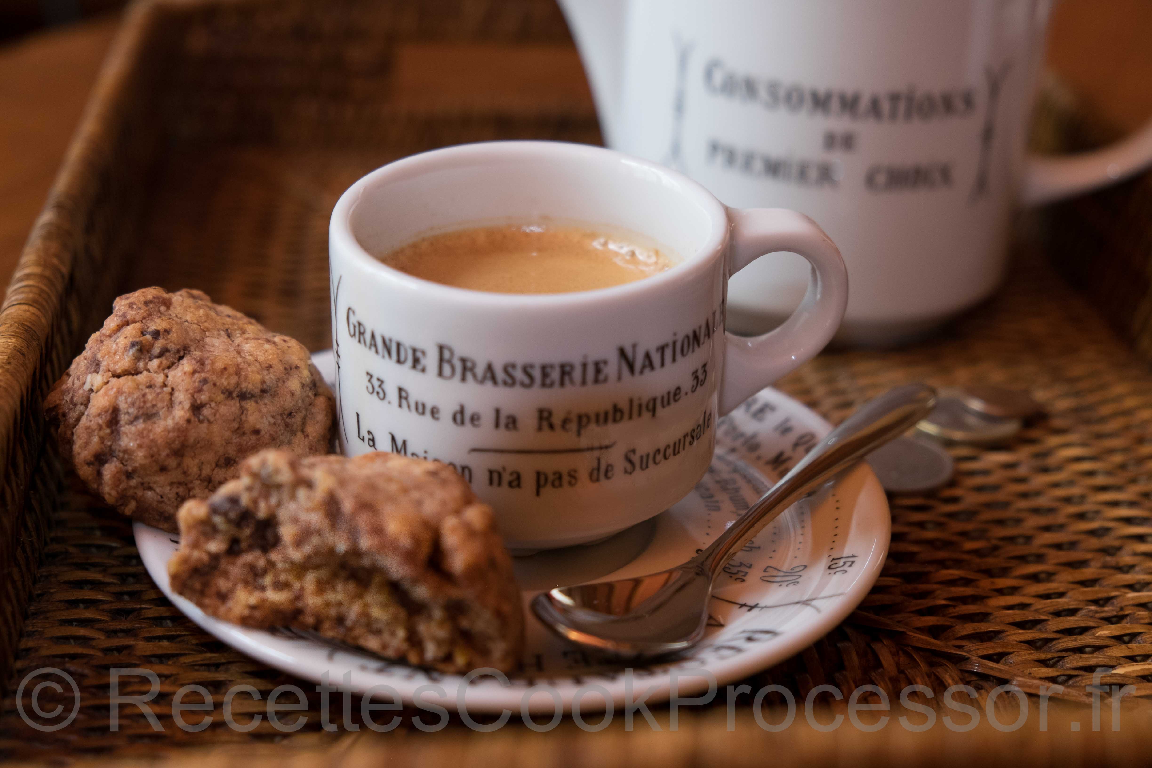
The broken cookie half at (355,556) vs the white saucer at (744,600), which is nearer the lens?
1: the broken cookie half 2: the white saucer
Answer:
1
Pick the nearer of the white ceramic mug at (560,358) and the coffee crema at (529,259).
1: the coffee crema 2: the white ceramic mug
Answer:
2
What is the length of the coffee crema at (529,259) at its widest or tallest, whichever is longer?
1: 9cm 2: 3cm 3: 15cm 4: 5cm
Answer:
4
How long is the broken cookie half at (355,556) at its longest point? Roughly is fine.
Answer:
5cm
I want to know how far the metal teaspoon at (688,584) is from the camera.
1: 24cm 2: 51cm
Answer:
1
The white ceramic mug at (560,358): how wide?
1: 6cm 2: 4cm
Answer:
1
